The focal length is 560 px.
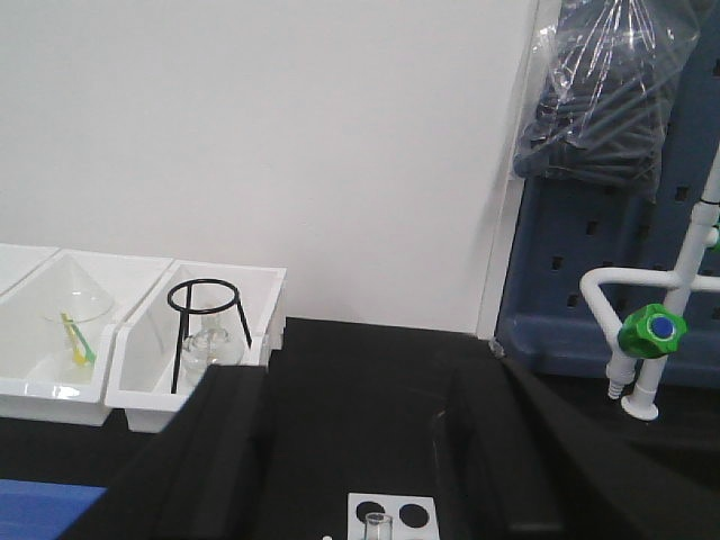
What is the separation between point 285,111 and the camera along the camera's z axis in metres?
0.740

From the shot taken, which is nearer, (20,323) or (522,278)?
(20,323)

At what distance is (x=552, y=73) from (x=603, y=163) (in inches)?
4.73

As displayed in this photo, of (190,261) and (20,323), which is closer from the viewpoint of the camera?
(20,323)

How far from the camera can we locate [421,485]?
0.580 meters

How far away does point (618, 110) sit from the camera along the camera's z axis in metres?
0.638

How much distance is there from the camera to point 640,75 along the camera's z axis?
0.628m

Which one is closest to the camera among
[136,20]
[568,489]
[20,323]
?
[568,489]

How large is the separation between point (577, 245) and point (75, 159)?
70.1 cm

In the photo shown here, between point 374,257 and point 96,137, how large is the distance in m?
0.418

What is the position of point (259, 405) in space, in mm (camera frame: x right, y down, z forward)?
(-18, 27, 101)

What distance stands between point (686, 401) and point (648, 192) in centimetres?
28.5

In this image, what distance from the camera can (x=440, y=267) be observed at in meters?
0.819

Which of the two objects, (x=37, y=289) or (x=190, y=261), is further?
(x=190, y=261)

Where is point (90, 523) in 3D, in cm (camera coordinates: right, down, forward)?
(-3.3, 3.3, 7.0)

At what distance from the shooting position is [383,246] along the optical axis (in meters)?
0.811

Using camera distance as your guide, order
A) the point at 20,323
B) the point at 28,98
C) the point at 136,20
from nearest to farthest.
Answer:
the point at 20,323 < the point at 136,20 < the point at 28,98

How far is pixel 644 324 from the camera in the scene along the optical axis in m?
0.461

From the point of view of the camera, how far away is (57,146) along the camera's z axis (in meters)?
0.773

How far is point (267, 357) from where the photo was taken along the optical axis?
686 mm

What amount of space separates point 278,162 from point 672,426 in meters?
0.606

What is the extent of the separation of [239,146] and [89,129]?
0.666 feet

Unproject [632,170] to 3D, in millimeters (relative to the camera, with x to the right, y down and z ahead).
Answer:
(322, -99, 656)
